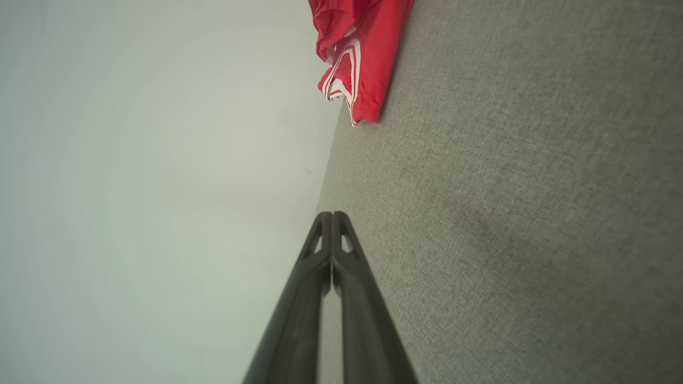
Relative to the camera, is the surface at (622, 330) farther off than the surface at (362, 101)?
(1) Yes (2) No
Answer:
2
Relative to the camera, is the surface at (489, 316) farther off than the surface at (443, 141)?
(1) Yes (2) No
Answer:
2
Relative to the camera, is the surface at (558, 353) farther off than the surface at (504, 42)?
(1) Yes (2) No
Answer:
2
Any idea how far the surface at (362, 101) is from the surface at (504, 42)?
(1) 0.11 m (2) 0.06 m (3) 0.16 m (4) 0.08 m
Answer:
1
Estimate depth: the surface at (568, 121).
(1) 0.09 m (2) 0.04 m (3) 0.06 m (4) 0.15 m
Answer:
1
